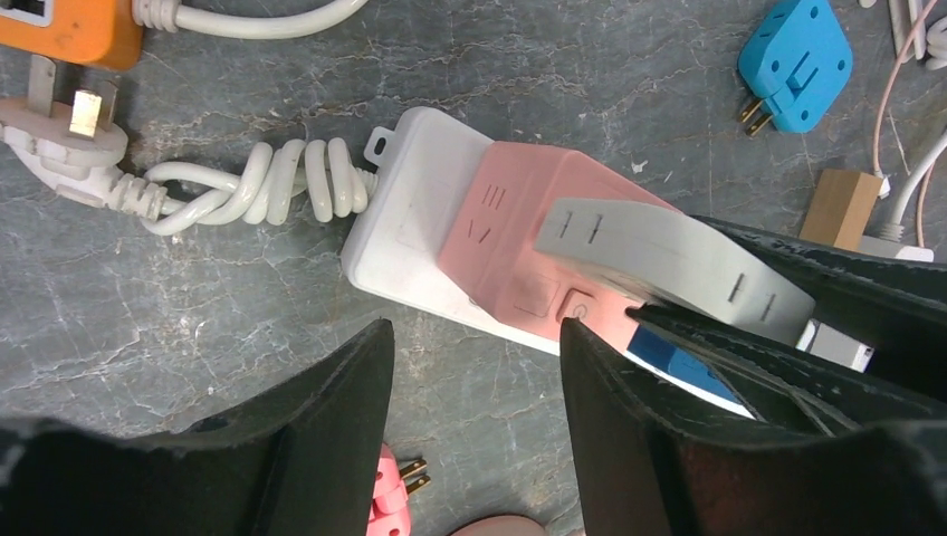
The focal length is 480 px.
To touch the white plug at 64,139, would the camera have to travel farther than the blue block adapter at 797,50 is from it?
no
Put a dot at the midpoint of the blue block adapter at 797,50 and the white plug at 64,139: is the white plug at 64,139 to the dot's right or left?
left
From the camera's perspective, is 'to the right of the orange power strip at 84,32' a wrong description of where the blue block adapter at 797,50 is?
no
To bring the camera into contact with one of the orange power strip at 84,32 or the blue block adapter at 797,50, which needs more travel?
the blue block adapter
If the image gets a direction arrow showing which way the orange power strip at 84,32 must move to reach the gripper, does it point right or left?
right
